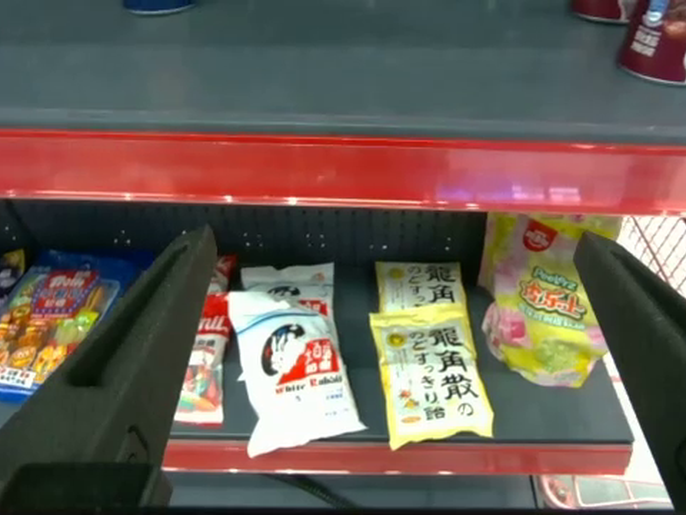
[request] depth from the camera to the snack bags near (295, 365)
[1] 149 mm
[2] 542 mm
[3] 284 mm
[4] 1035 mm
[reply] 2
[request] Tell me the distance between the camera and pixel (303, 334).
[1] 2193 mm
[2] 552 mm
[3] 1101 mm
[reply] 2
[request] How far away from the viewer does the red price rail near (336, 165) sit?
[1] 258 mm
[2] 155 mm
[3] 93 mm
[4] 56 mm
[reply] 1
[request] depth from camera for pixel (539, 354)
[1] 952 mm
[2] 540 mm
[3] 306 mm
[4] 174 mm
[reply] 2
